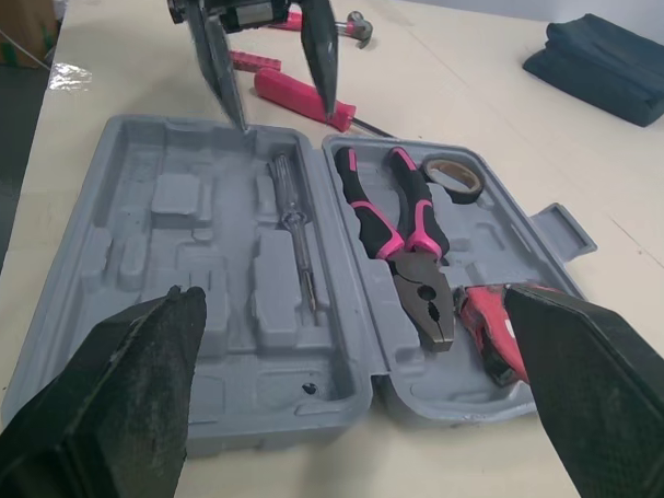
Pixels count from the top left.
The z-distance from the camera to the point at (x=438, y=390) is eighteen centimetres.
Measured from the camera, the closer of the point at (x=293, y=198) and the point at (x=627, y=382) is the point at (x=627, y=382).
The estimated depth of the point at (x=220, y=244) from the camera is twenty-one centimetres.
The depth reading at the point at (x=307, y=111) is thirty-four centimetres.
